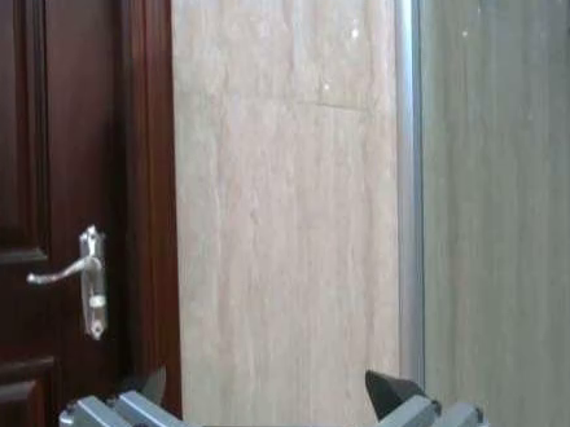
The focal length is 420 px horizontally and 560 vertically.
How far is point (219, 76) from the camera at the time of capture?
0.754 m

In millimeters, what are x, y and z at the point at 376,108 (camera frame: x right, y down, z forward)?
(188, -166, 917)

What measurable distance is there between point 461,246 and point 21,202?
2.672 ft

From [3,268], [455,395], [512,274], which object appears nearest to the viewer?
[3,268]

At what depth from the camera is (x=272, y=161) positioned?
794 mm

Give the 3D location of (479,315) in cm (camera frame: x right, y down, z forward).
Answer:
(36.2, 14.4, 81.7)

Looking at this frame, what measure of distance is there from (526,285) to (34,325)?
0.843 m

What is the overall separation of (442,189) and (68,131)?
726mm

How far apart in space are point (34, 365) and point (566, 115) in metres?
0.921

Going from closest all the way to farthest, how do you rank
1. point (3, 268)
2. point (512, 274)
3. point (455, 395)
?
point (3, 268), point (512, 274), point (455, 395)

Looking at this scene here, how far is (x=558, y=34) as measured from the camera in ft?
2.330

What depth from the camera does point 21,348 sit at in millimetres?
671

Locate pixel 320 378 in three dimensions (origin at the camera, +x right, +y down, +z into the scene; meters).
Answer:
(0.068, 0.246, 0.832)

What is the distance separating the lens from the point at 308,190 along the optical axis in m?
0.829

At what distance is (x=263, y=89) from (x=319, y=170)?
0.161 m

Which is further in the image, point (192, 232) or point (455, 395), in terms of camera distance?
point (455, 395)

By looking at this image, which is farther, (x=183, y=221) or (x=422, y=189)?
(x=422, y=189)

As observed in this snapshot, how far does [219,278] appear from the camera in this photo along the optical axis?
738 mm

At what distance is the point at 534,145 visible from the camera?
2.417 ft

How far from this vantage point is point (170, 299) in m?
0.673

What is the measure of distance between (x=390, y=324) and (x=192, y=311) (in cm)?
44.0

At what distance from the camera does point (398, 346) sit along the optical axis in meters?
0.929
